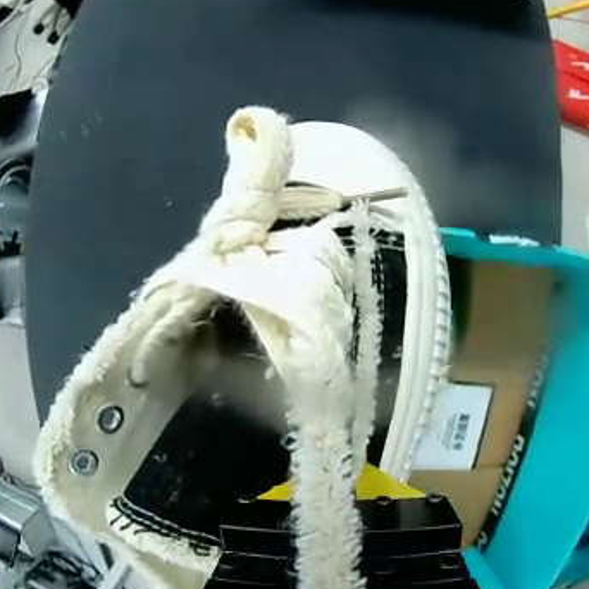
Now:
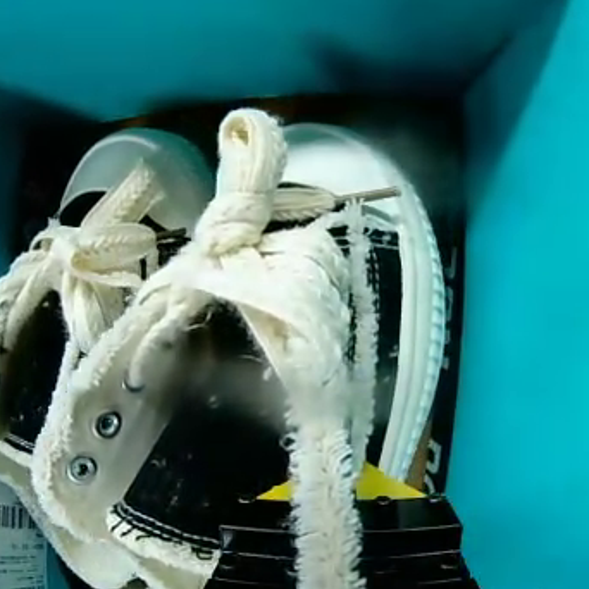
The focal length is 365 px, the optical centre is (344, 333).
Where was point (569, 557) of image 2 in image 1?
[575, 486]
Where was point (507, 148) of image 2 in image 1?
[583, 333]
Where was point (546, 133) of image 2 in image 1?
out of view
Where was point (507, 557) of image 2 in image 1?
[551, 488]
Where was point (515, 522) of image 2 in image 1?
[556, 474]
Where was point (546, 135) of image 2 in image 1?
out of view
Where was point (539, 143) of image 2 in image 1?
out of view
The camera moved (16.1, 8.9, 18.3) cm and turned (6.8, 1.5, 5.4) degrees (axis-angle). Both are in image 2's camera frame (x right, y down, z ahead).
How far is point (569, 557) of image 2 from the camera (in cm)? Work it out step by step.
Same point in image 1: (575, 486)
Lens distortion: too large to triangulate
Estimated depth ≈ 8.2 cm
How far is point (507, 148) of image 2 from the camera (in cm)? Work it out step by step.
Same point in image 1: (583, 333)
Lens distortion: too large to triangulate
Estimated depth ≈ 12.3 cm
